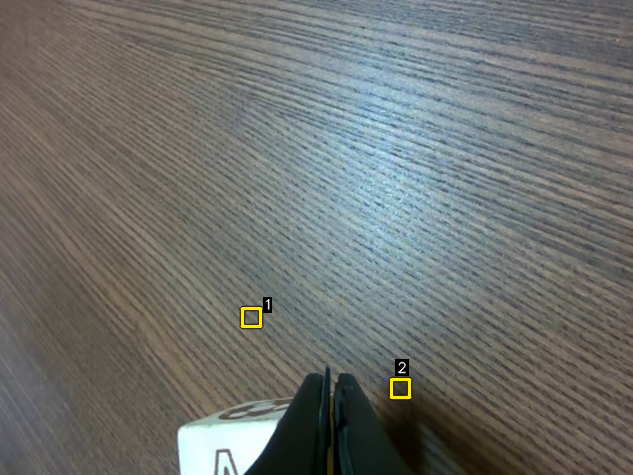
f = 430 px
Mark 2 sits 108 mm from the camera.
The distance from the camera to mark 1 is 135 mm.
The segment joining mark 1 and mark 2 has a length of 51 mm.
